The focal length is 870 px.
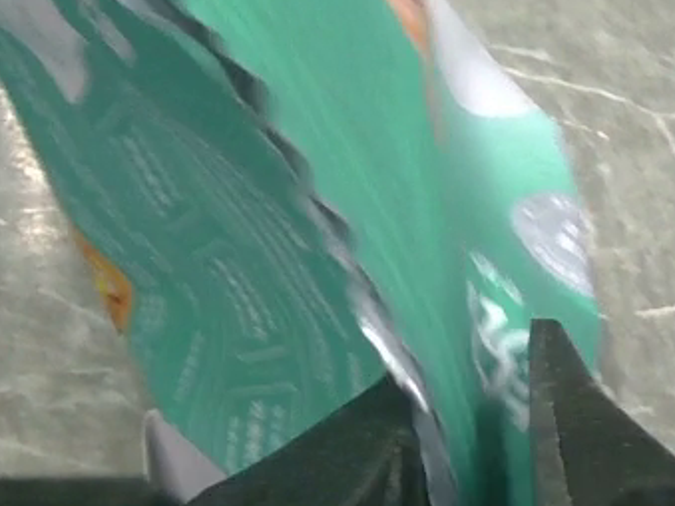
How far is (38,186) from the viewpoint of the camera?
17.68 inches

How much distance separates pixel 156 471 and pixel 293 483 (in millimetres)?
379

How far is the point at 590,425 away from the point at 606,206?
1.282 feet

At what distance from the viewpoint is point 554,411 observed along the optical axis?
0.097 metres

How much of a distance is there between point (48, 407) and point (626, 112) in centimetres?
33.0

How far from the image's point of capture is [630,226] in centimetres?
46.0

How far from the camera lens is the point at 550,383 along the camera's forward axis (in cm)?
10.7

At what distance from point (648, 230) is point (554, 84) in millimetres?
97

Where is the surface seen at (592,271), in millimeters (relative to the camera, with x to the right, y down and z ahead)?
(139, 11, 459)

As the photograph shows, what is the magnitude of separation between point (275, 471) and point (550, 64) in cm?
41.6

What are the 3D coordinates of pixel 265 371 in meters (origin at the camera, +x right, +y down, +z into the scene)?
(-0.015, 0.028, 0.212)

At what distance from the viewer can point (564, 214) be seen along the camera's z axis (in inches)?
9.38

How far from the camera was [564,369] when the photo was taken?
11.2 centimetres

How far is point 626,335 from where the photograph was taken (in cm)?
45.7

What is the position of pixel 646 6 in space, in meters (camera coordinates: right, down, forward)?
(0.175, -0.141, 0.467)

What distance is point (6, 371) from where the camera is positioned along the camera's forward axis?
0.445m

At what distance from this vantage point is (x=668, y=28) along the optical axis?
467 mm
